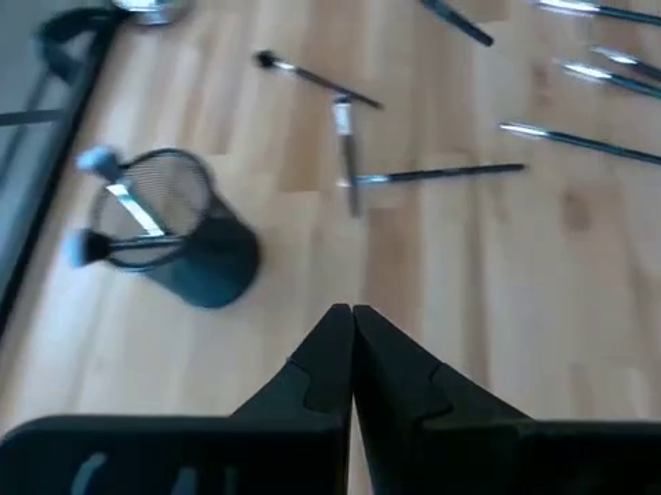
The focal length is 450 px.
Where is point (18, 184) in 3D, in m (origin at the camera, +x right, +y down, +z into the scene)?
(-1.245, -0.250, 1.730)

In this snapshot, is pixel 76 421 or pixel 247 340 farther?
pixel 247 340

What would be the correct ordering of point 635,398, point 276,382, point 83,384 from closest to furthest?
1. point 276,382
2. point 635,398
3. point 83,384

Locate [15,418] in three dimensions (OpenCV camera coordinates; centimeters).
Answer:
(-25.4, 13.8, 34.7)

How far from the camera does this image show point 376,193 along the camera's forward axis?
0.36 meters

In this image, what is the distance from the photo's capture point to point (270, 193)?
1.267ft

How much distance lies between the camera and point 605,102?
35.4cm

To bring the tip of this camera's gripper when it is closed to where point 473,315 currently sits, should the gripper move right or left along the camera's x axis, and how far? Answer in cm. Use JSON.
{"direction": "right", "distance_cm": 9.0}

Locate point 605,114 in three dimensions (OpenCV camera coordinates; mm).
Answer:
(212, -103, 349)

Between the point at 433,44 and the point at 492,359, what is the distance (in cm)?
29.1

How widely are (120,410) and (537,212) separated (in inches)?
13.56

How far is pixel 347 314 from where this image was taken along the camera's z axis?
0.327 ft

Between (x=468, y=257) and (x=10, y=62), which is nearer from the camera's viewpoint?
(x=468, y=257)

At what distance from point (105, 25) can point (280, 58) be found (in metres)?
0.24

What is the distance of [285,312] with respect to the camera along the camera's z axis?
33.7 cm

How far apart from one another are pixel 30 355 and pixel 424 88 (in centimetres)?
41.2

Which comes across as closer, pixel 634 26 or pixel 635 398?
pixel 635 398

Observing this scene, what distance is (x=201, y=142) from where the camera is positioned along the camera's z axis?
42.9cm

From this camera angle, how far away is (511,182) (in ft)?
1.12

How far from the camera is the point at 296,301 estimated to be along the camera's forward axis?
0.34 metres

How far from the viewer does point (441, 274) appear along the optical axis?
0.32 meters

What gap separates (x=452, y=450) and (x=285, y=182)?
35.0 centimetres

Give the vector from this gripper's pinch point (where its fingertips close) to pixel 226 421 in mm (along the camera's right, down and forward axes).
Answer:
(-15, -7, -75)

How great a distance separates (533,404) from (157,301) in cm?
28.8

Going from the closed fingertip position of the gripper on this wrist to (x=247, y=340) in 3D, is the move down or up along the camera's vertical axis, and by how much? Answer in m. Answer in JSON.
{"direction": "down", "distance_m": 0.050}

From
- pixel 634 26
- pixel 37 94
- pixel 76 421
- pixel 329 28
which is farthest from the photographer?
pixel 37 94

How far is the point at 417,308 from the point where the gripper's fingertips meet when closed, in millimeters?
215
